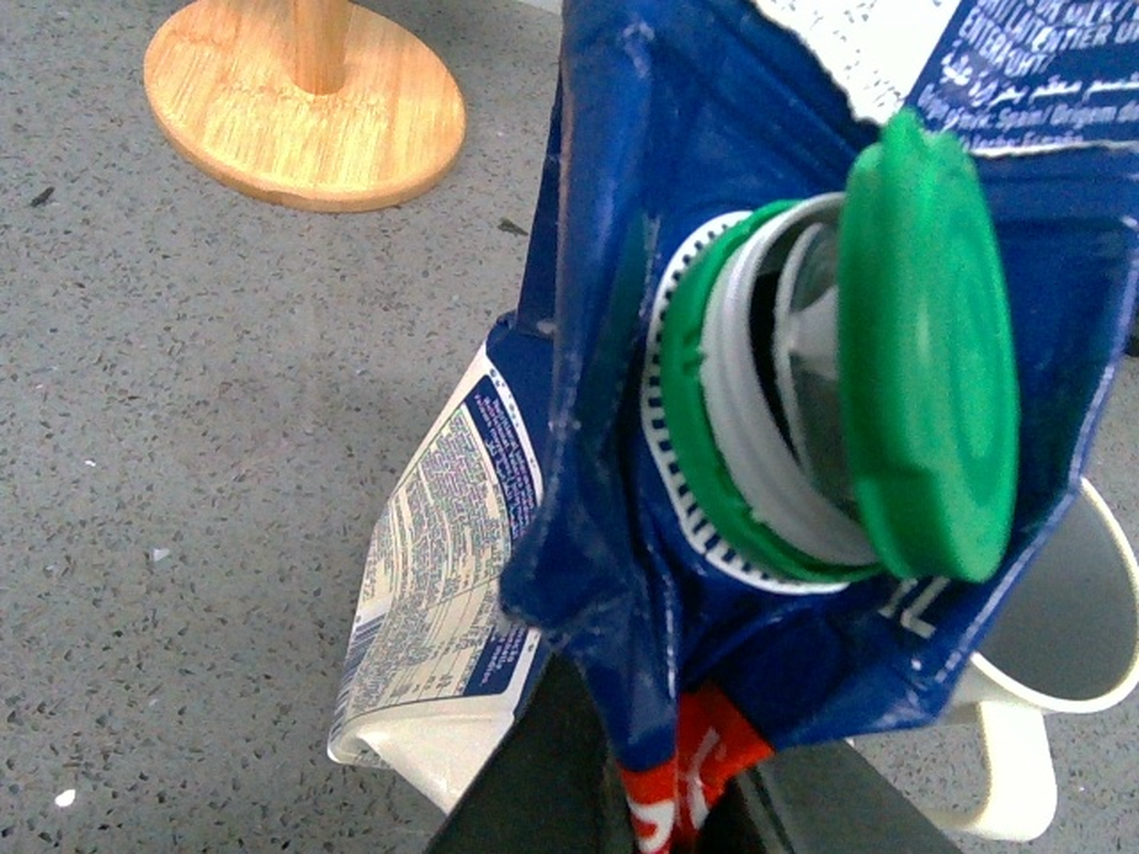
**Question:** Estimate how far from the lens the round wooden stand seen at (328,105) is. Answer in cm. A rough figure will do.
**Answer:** 30 cm

